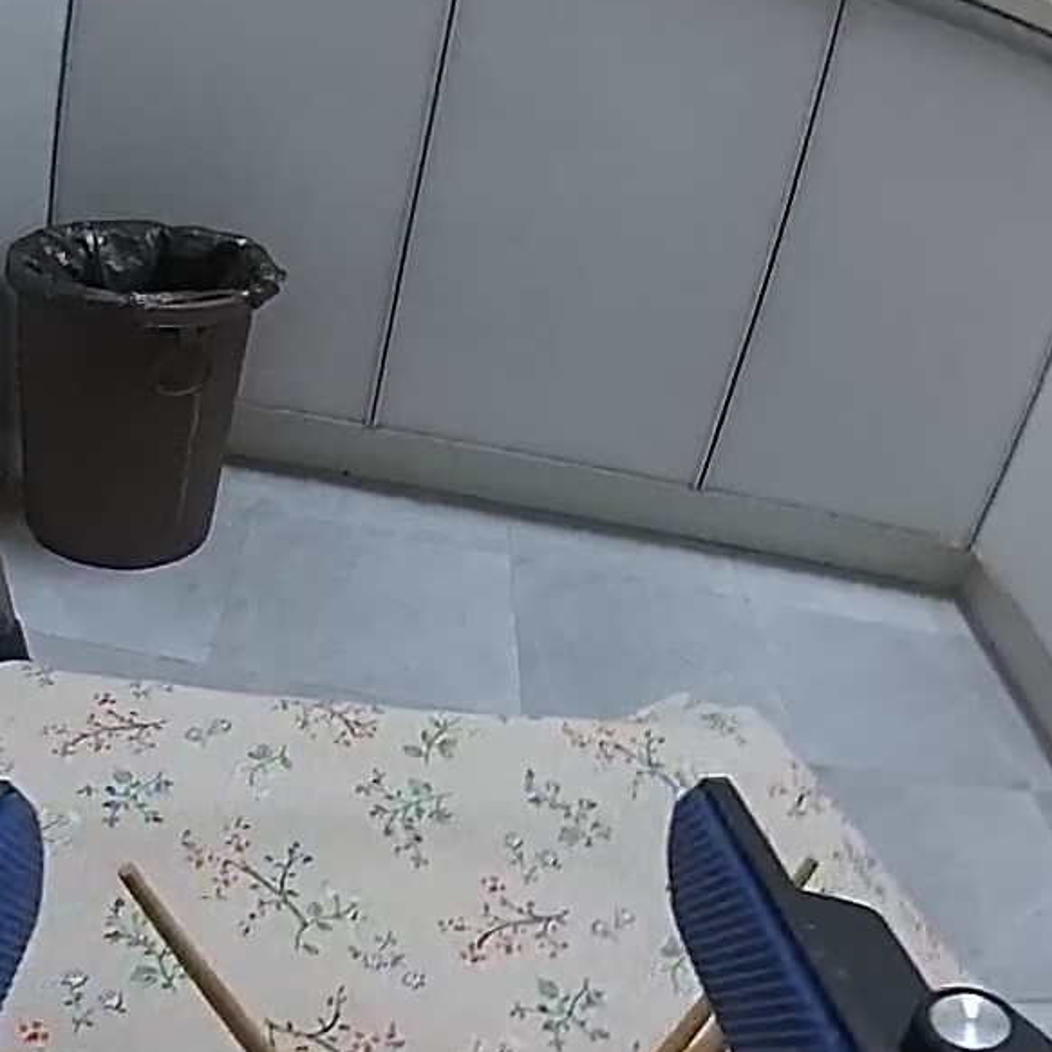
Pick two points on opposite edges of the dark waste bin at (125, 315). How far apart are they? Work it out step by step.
True size ≈ 37.1 cm
Edge pixels: (111, 566), (149, 222)
Size in the image = √((149 − 111)² + (566 − 222)²) = 346 px
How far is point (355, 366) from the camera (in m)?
1.287
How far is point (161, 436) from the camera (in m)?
1.075
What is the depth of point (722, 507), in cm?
134.9
